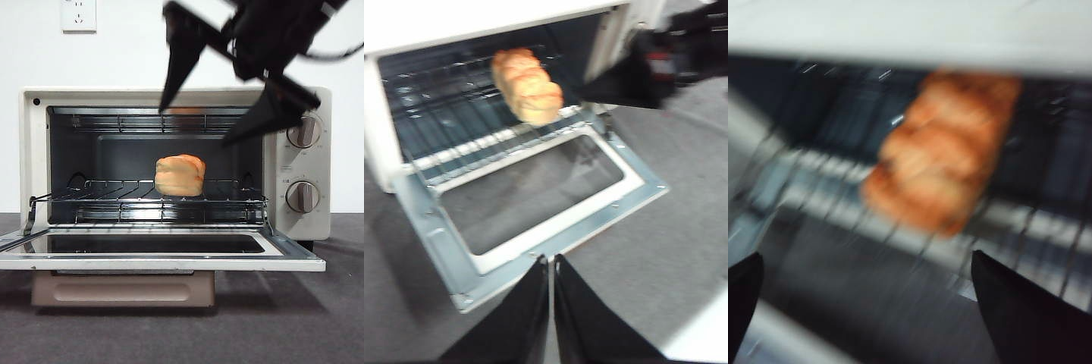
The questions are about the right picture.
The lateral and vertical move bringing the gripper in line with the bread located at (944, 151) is 1.4 inches right and 1.0 inches up.
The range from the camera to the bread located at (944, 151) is 6.4 inches.
